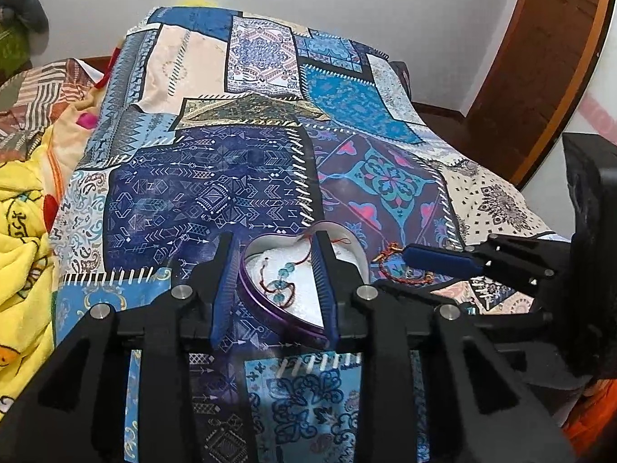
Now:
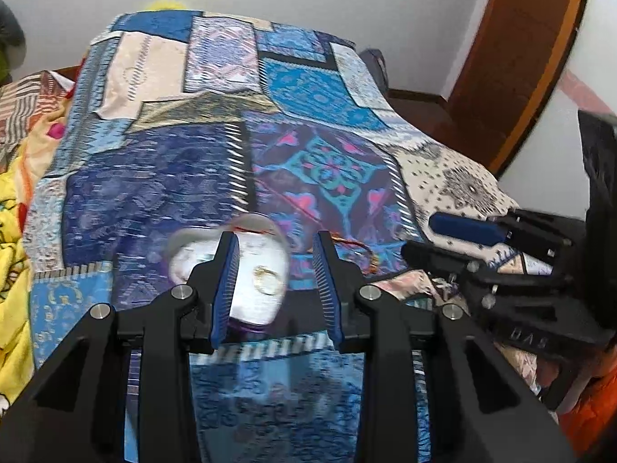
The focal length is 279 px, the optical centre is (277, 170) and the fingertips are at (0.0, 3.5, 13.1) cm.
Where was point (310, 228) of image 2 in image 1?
[372, 238]
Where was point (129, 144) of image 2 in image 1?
[182, 141]
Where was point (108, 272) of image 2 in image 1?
[166, 280]
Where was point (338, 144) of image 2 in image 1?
[390, 156]
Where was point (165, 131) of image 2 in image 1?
[222, 131]
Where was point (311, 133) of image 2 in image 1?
[366, 143]
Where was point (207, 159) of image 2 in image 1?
[271, 163]
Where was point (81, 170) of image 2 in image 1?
[127, 165]
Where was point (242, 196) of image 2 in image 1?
[307, 203]
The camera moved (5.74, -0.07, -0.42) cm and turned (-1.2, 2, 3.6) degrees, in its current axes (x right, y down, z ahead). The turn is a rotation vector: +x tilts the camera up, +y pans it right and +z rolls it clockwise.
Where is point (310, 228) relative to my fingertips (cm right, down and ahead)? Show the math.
In image 1: (372, 238)
Lens distortion: too large to triangulate
Depth ≈ 27.1 cm
Right of the camera = (x - centre x) * depth / focal length = (310 - 277) * 27.1 / 279 = 3.2 cm
Down from the camera = (y - centre y) * depth / focal length = (228 - 170) * 27.1 / 279 = 5.6 cm
Offset = (right, down, depth) - fingertips = (3.2, 5.6, 27.1) - (0.0, 3.5, 13.1) = (3.2, 2.1, 14.0) cm
Between the fingers? no
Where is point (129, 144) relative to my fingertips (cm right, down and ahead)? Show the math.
In image 1: (182, 141)
Lens distortion: too large to triangulate
Depth ≈ 28.6 cm
Right of the camera ≈ -17.0 cm
Down from the camera ≈ -2.9 cm
Offset = (right, down, depth) - fingertips = (-17.0, -2.9, 28.6) - (0.0, 3.5, 13.1) = (-17.0, -6.4, 15.5) cm
Between the fingers? no
